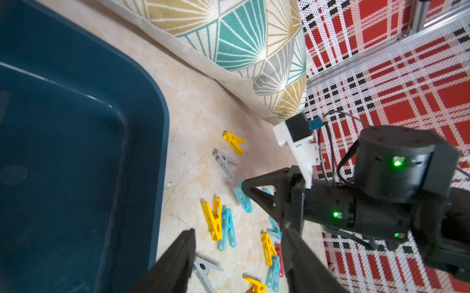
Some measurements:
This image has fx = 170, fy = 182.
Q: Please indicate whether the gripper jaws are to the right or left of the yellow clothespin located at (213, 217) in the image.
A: right
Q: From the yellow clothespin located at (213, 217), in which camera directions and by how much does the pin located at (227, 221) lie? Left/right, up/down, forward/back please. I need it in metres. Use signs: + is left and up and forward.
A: (-0.020, -0.014, 0.020)
